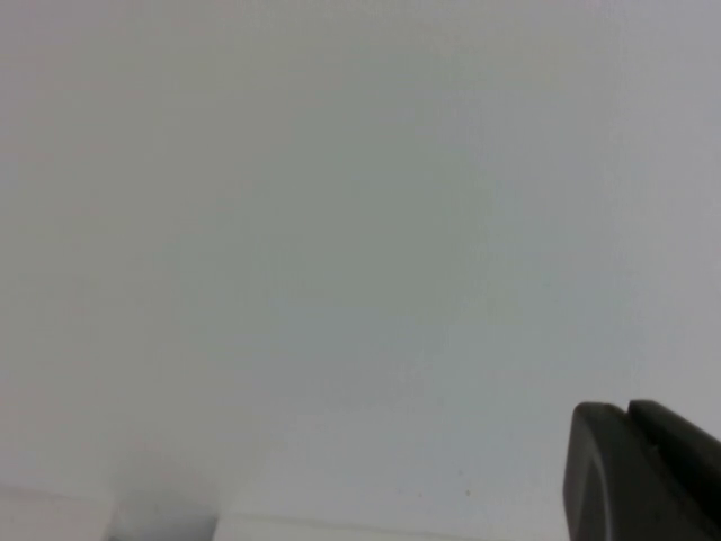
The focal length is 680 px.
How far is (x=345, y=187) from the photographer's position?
481 mm

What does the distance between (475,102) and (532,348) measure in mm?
211

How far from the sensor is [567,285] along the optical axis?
0.517 meters

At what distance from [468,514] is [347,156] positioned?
1.141 feet

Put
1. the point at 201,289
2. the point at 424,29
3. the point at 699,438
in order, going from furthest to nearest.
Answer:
the point at 201,289, the point at 424,29, the point at 699,438

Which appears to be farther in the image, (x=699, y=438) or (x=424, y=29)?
(x=424, y=29)

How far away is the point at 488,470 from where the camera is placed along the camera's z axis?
0.599 meters

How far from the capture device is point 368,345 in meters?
0.545

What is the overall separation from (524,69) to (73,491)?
480 mm

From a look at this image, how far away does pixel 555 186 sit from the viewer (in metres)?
0.470

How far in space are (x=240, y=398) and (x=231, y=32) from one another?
283mm

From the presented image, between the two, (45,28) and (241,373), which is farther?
(241,373)

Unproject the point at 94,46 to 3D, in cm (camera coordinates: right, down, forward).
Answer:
(-16.8, -14.9, 43.9)

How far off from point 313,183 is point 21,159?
0.204 m

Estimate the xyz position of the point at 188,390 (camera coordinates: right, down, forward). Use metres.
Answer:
(-0.135, 0.090, 0.550)

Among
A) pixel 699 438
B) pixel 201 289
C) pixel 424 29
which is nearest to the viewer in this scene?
pixel 699 438

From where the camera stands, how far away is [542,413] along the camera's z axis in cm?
57.5

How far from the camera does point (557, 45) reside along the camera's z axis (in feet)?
1.387

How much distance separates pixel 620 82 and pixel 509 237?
0.410 ft

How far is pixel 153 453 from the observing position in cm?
56.6

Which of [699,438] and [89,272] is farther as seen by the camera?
[89,272]

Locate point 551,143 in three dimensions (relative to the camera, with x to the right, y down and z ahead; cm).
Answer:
(12.9, -9.0, 45.2)

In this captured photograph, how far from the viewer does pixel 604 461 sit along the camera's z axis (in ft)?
0.296
